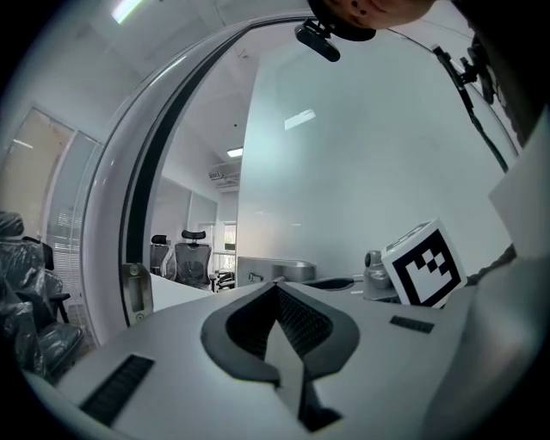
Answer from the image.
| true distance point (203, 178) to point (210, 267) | 2.77 m. |
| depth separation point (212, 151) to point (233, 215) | 0.85 m. |
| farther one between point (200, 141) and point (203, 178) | Point (203, 178). |
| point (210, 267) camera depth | 3.75 m. |
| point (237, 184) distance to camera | 4.17 m. |
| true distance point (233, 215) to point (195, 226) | 1.35 m. |
